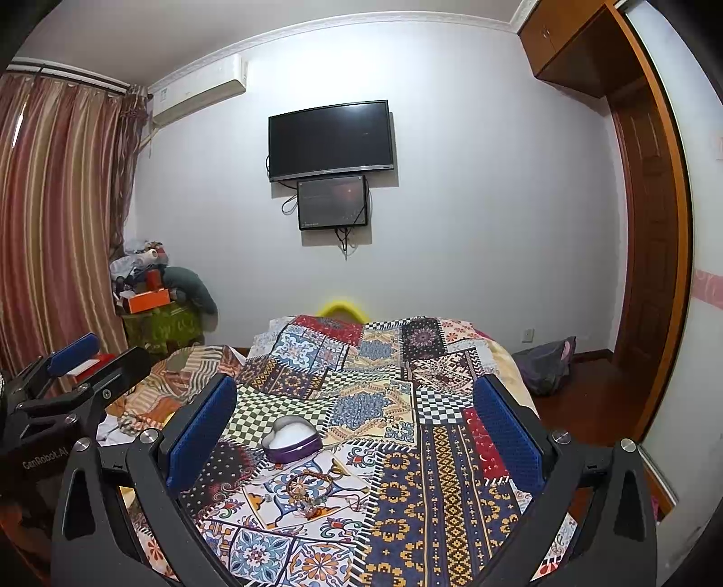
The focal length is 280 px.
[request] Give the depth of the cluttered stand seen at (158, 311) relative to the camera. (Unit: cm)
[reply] Looks like 139.5 cm.
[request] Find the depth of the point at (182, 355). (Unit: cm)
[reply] Looks like 116.1 cm.
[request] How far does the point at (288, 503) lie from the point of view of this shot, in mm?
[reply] Roughly 272 mm.
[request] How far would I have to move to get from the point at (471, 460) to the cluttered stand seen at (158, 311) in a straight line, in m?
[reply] That's roughly 1.716 m.
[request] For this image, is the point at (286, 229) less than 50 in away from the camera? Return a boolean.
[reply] false
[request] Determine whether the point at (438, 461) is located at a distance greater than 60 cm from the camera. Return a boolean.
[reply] false
